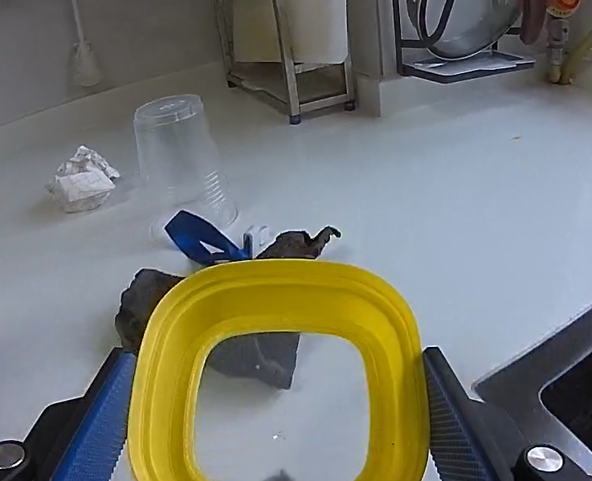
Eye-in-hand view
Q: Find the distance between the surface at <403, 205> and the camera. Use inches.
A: 14.1
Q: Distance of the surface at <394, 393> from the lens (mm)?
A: 113
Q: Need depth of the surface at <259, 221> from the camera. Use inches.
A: 14.1
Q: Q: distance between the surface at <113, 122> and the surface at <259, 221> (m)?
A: 0.366
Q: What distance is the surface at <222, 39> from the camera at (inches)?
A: 25.5
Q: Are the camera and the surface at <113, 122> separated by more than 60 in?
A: no
